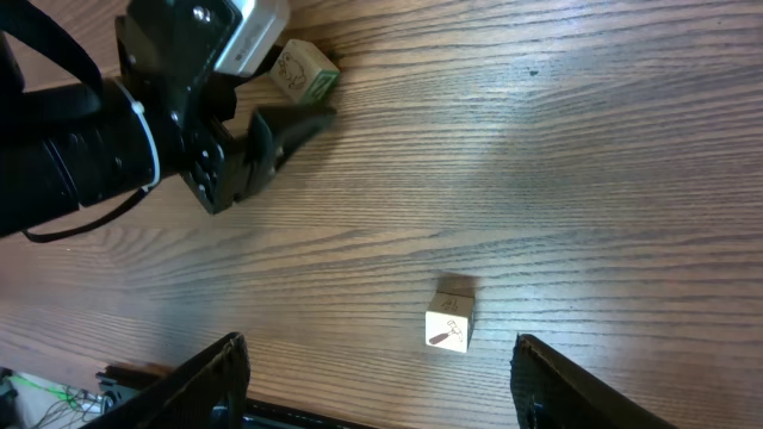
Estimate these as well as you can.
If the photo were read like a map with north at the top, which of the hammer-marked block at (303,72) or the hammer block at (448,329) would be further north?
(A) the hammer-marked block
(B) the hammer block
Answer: (A) the hammer-marked block
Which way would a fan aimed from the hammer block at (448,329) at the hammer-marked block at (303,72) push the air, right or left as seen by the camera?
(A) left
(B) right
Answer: (A) left
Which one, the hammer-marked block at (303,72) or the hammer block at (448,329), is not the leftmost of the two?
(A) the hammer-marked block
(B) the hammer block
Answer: (B) the hammer block
